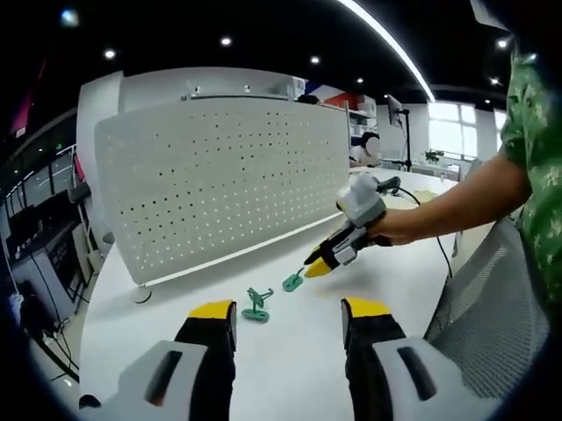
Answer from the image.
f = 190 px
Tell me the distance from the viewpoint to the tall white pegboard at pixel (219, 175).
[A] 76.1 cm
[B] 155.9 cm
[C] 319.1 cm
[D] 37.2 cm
[D] 37.2 cm
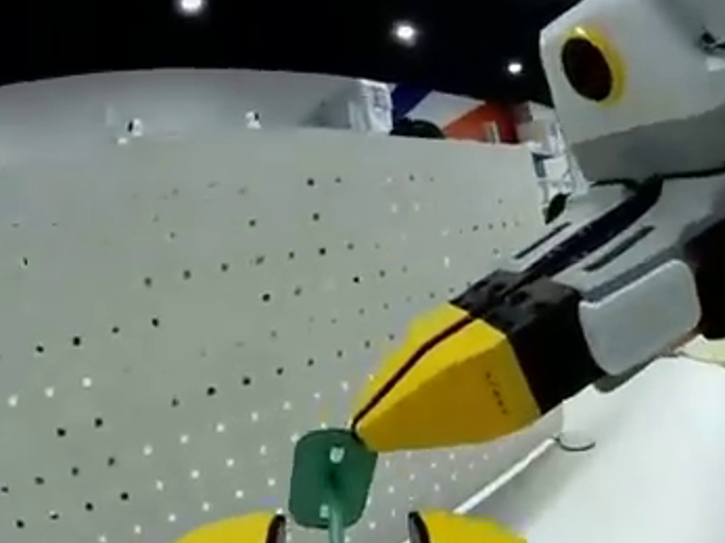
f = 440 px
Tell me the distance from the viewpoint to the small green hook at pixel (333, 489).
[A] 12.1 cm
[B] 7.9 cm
[A] 12.1 cm
